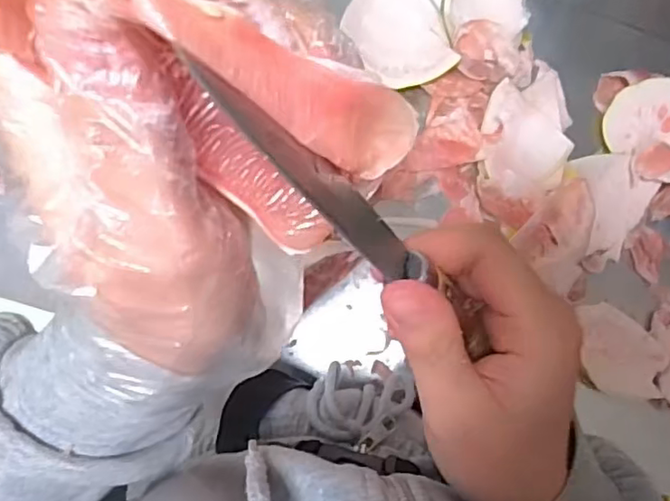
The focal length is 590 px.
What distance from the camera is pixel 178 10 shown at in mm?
130

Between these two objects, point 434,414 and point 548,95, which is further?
point 548,95

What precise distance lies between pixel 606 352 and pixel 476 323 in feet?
1.163

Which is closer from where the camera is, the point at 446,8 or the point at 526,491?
the point at 526,491

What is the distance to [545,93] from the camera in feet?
1.714

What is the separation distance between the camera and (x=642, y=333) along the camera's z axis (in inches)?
19.55

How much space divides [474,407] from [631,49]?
54.1 cm

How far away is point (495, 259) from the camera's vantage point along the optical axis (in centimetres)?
19.9

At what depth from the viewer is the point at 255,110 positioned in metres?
0.144

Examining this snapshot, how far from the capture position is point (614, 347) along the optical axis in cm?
50.4

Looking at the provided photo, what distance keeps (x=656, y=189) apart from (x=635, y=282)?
8.8 cm

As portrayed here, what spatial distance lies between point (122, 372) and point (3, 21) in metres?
0.103

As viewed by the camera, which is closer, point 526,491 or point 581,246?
point 526,491

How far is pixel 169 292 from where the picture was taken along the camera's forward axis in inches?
6.10

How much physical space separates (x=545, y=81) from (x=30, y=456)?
0.479m

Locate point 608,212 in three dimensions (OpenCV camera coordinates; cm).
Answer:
(25.4, -3.5, 52.6)

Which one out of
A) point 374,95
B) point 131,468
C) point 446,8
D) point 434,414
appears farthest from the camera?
point 446,8

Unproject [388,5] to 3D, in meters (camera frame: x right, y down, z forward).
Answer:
(0.052, -0.218, 0.552)

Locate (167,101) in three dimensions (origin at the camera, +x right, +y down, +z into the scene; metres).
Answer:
(-0.035, -0.032, 0.137)

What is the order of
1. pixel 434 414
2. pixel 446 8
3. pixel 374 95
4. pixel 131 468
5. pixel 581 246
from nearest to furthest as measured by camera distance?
1. pixel 374 95
2. pixel 434 414
3. pixel 131 468
4. pixel 581 246
5. pixel 446 8

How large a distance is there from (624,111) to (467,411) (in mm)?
448

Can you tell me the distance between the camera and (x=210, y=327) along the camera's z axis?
0.172 meters

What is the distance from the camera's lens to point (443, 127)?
1.737 feet
